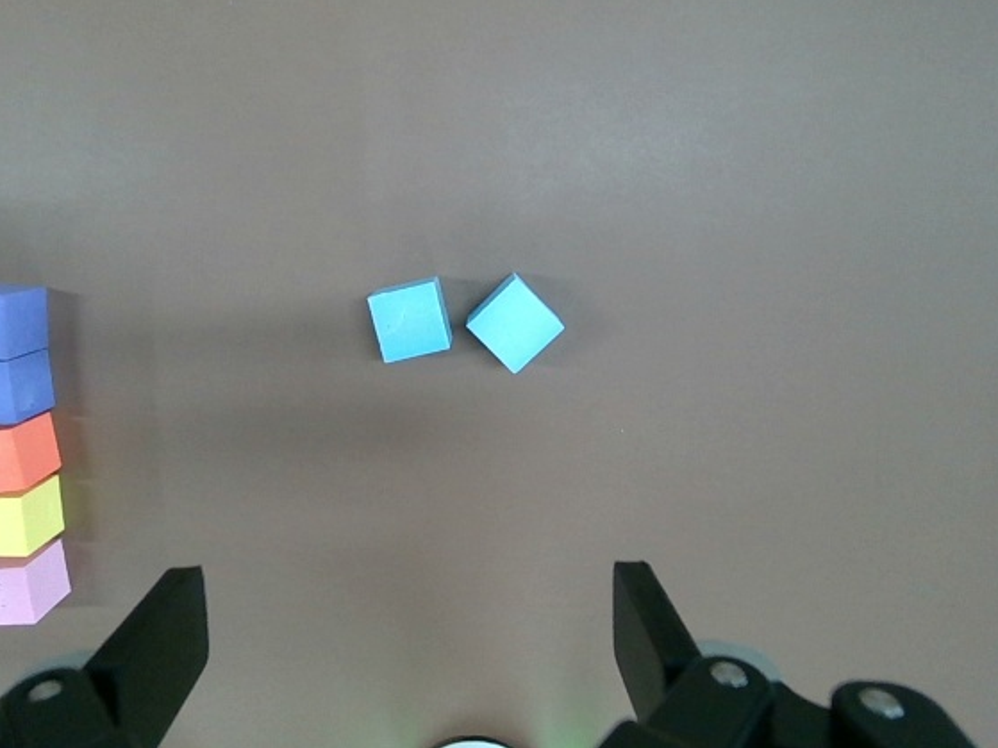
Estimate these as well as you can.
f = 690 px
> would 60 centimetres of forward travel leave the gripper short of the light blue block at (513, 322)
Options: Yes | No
No
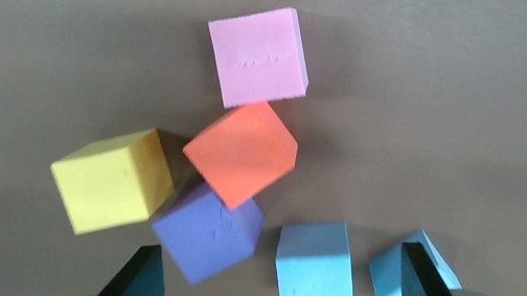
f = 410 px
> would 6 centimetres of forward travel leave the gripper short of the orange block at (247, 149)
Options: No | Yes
Yes
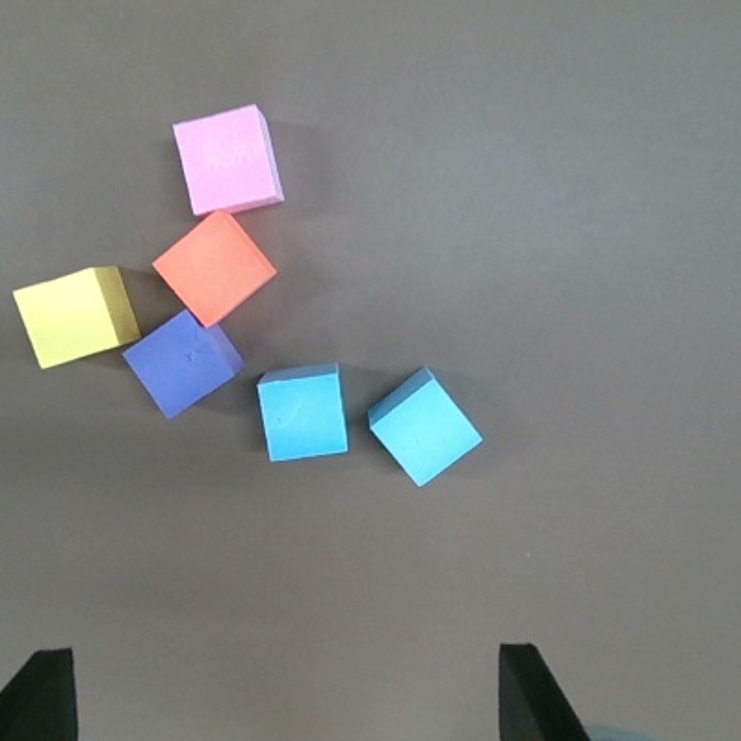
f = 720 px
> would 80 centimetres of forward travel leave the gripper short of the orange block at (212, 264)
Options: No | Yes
No
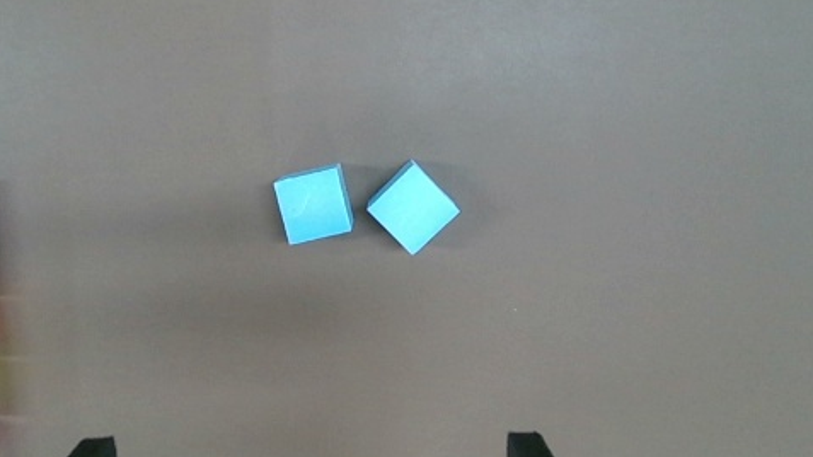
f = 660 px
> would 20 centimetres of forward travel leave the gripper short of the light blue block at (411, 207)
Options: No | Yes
Yes
